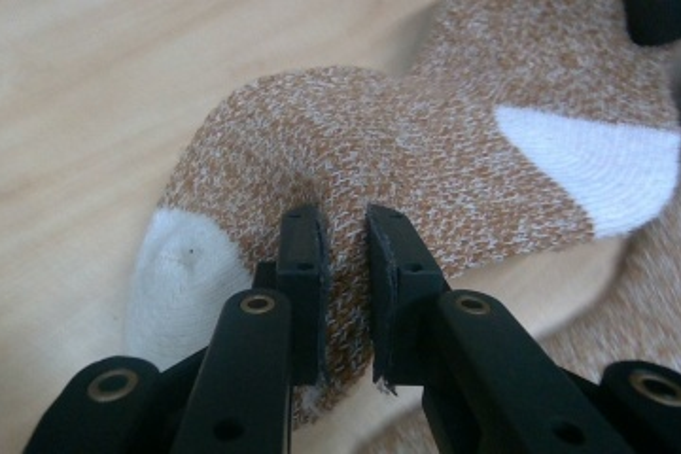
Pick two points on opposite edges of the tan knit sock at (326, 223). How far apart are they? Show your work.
Physical span ~ 21.5 cm
Opposite edges: (129, 339), (630, 46)
Span in pixels = sqrt((630 - 129)**2 + (339 - 46)**2) = 580 px
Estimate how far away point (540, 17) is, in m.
0.166
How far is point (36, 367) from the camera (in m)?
0.143
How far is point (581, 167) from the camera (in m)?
0.131
